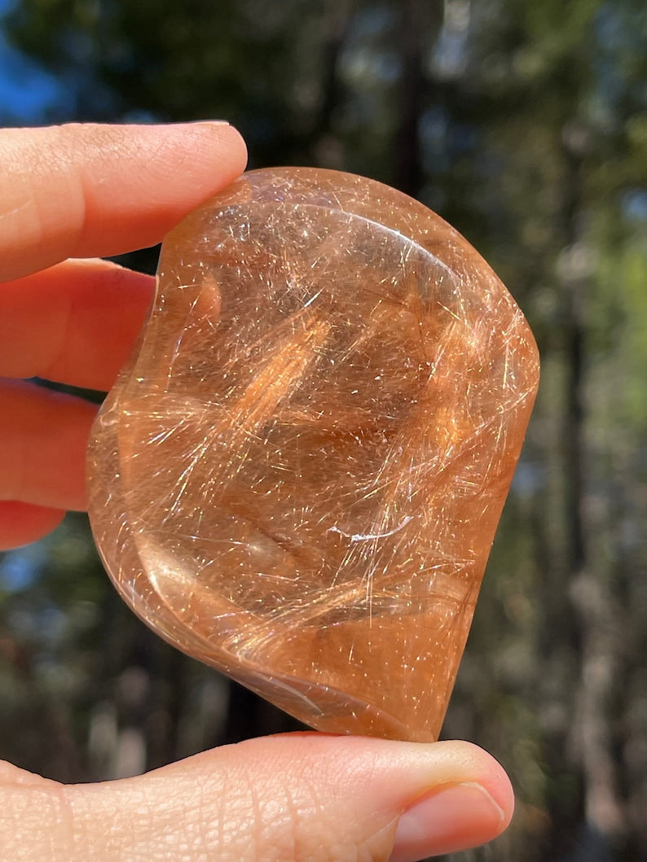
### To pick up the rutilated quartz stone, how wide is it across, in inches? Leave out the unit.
2

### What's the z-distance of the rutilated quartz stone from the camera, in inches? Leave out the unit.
4

